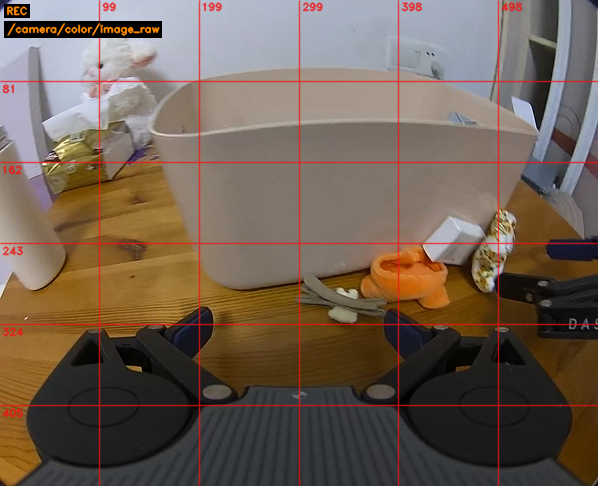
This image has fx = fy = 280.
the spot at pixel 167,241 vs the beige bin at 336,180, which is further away The spot at pixel 167,241.
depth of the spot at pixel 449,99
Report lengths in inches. 10.2 inches.
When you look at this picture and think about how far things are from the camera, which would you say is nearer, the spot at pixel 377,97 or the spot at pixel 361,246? The spot at pixel 361,246.
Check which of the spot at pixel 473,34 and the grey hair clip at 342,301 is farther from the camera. The spot at pixel 473,34.
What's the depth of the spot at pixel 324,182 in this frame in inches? 5.1 inches.
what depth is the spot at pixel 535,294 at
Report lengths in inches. 5.0 inches.
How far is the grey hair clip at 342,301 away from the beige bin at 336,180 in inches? 3.1 inches.
